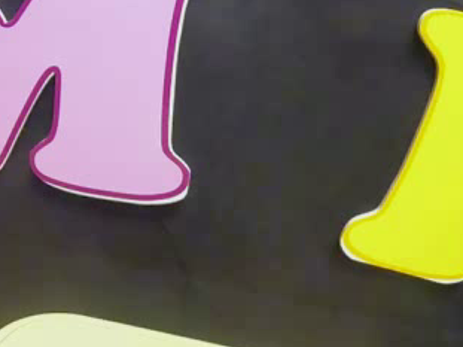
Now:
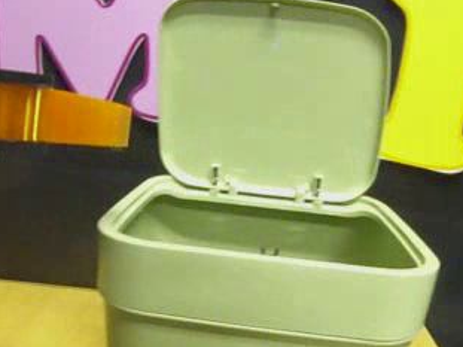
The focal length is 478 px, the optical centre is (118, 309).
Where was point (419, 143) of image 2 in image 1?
[414, 244]
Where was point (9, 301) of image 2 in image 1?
out of view
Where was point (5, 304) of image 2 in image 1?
out of view
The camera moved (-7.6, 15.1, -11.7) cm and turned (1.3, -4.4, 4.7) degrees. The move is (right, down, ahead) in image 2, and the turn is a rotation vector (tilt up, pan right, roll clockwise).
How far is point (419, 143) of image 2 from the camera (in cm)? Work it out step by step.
Match in image 1: (414, 244)
Lens distortion: too large to triangulate
Depth ≈ 48.2 cm
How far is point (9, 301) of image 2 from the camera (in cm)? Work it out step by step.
Match in image 1: out of view, so can't triangulate
Depth ≈ 77.1 cm
